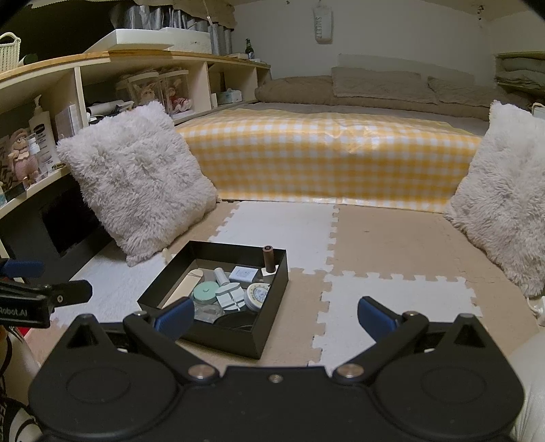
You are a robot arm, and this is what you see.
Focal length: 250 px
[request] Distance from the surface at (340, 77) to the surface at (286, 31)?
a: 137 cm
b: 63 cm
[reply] b
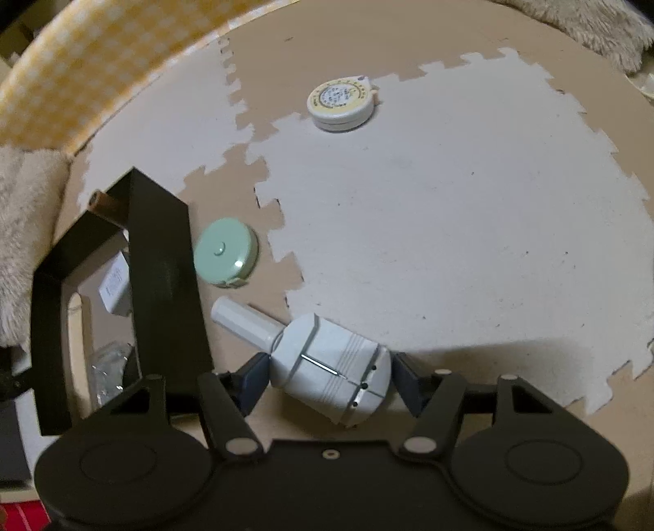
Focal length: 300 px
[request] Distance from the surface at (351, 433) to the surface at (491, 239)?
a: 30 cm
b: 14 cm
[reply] b
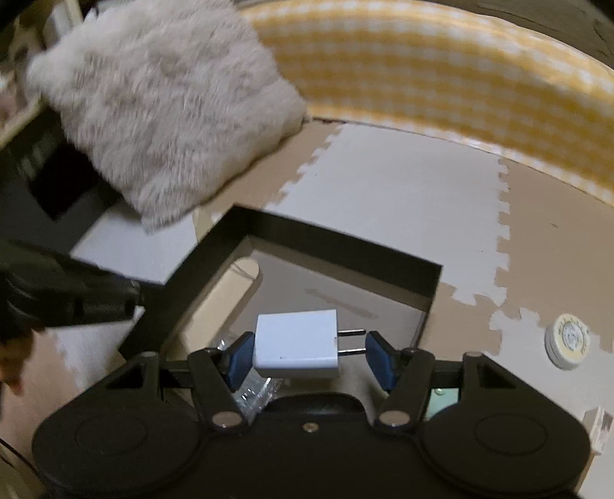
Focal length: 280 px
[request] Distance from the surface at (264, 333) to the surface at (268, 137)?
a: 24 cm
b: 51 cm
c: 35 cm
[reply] c
